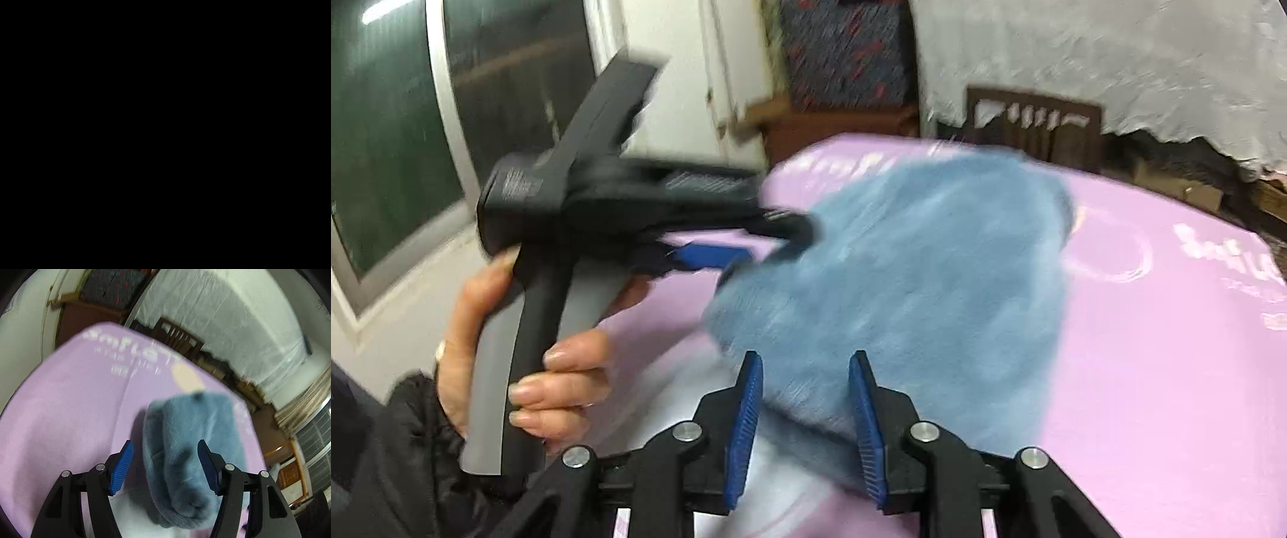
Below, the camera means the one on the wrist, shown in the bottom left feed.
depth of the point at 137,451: 0.179 meters
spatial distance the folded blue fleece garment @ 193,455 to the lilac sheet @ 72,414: 0.170 meters
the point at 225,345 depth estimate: 0.904 meters
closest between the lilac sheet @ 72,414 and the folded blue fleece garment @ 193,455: the folded blue fleece garment
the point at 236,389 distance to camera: 1.206 meters
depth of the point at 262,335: 0.770 meters
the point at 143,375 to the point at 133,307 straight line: 0.857 meters
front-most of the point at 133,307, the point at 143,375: the point at 143,375
